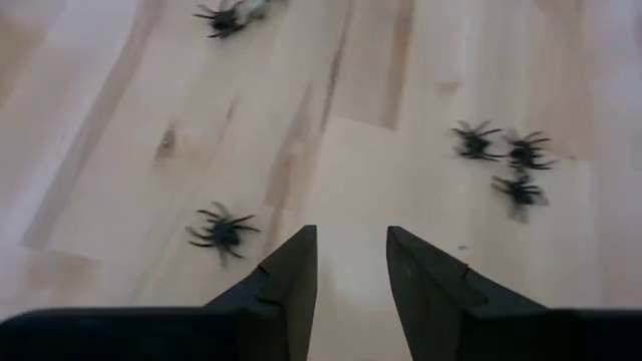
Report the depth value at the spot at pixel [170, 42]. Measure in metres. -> 0.20 metres
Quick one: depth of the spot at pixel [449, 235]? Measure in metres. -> 0.18 metres
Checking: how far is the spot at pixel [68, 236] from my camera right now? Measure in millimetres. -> 159 millimetres
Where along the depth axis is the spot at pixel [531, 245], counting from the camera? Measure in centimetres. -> 19 centimetres
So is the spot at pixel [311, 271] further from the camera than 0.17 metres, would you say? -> No
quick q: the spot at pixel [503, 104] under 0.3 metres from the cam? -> Yes
